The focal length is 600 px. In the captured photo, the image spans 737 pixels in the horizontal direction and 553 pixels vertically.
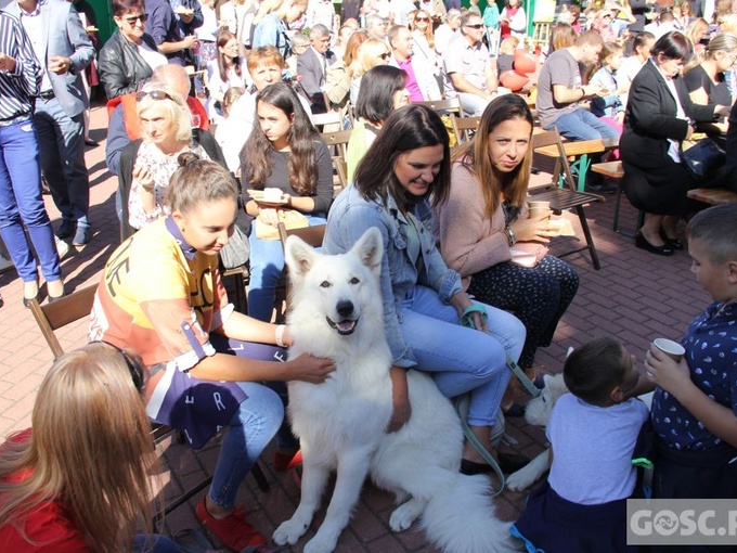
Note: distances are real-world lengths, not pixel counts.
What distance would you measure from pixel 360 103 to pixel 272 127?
3.28 ft

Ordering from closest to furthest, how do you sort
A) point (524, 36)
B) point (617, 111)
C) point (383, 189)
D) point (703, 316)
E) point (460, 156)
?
point (703, 316), point (383, 189), point (460, 156), point (617, 111), point (524, 36)

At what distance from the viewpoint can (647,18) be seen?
15465mm

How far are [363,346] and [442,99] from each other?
6.24 m

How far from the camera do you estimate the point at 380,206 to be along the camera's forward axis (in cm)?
287

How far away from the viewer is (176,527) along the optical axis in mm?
2791

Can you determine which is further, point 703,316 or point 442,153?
point 442,153

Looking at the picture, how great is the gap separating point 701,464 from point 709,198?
3708mm

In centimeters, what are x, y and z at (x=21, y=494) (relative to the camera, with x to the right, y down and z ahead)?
(-88, 55, 152)

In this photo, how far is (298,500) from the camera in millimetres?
2955

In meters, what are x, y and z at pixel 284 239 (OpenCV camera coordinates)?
(-0.53, -0.24, 3.81)

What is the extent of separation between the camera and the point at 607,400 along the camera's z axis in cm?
243

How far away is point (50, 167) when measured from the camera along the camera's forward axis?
224 inches

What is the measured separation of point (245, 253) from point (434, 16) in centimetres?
1269

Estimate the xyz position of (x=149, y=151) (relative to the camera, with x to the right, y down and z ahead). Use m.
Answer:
(-1.39, -0.79, 3.79)

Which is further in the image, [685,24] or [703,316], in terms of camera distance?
[685,24]

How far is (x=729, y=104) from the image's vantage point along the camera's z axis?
675cm

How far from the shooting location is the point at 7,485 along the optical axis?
1.54 meters

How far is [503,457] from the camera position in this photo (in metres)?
3.11

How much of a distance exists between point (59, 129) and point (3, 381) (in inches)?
109

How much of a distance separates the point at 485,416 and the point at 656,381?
3.39ft

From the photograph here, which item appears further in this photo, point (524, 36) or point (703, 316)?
point (524, 36)

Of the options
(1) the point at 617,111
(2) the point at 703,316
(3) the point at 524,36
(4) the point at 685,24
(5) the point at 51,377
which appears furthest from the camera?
(3) the point at 524,36
